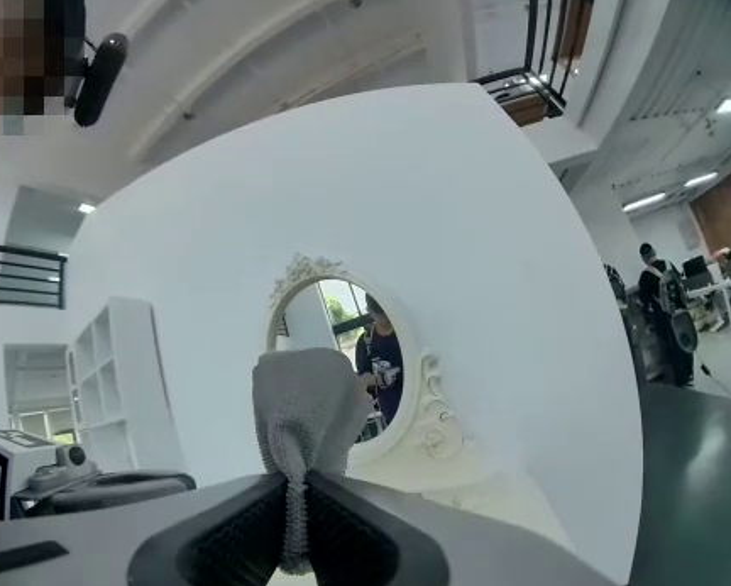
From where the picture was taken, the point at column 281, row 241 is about 999 mm away.
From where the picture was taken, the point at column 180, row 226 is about 1228 mm away.
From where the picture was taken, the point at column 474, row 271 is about 805 mm away.
